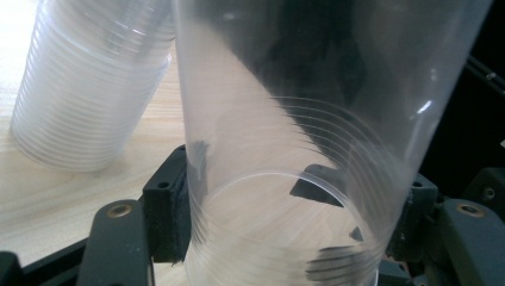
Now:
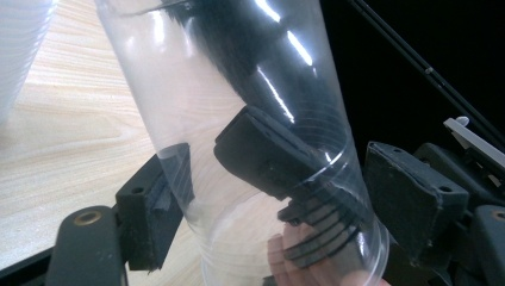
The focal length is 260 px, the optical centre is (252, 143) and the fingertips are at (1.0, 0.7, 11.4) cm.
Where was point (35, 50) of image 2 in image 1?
[148, 101]
